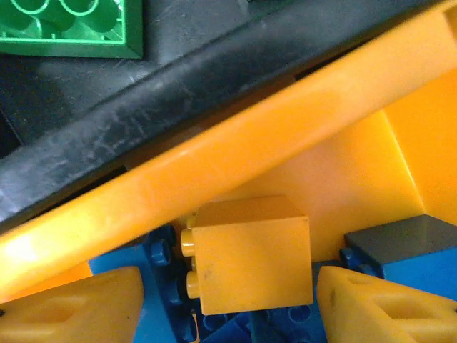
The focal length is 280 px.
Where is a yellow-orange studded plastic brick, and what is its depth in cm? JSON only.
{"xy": [248, 244], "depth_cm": 8.5}
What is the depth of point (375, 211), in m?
0.117
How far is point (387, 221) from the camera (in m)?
0.118
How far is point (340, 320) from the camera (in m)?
0.077
